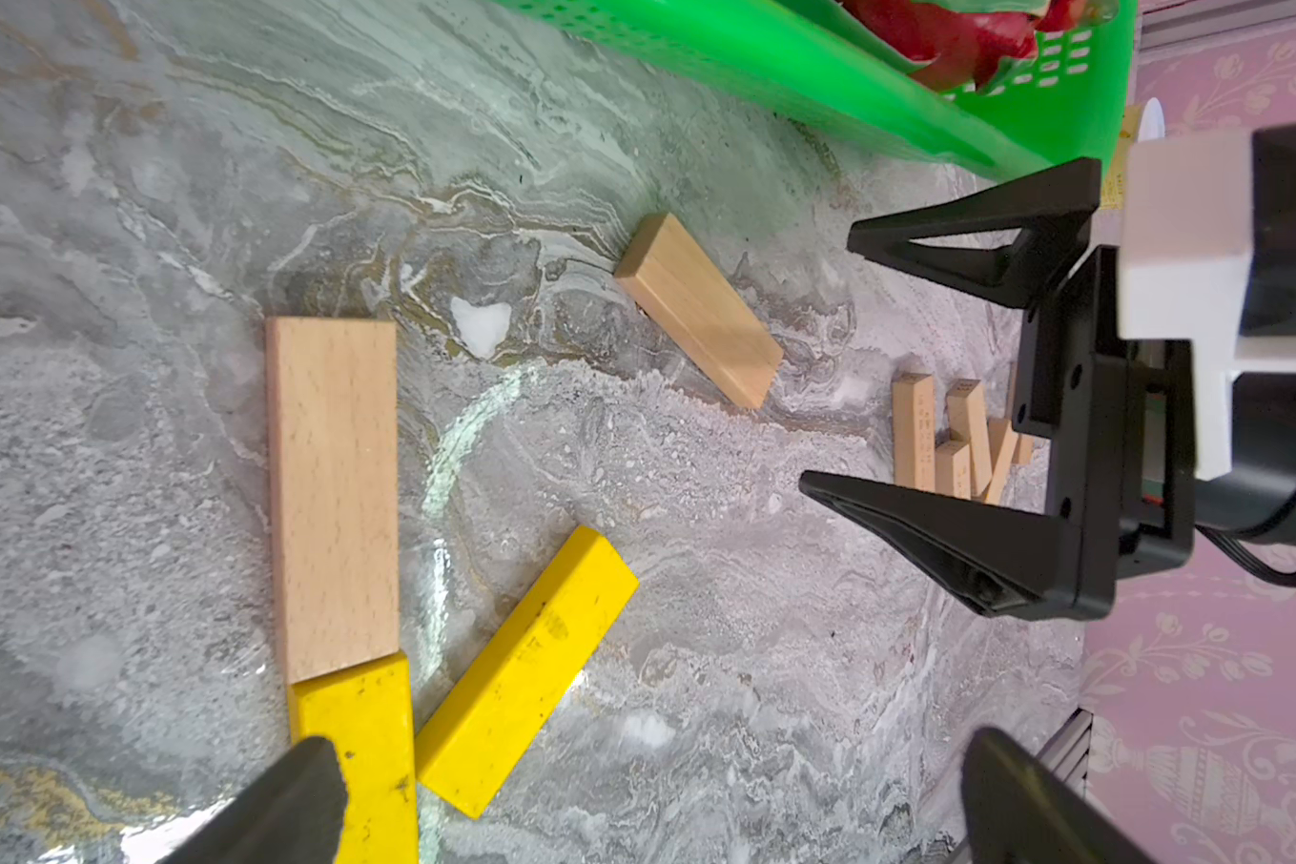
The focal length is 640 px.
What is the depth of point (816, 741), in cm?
36.6
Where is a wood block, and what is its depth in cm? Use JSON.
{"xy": [670, 275], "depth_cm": 24.2}
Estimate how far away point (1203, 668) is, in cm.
69.7
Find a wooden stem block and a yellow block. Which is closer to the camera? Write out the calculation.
Wooden stem block: at (912, 394), depth ~ 37.8 cm
Yellow block: at (504, 696), depth ~ 21.1 cm
Comparison: 21.1 < 37.8
Closer: yellow block
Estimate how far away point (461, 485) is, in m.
0.210
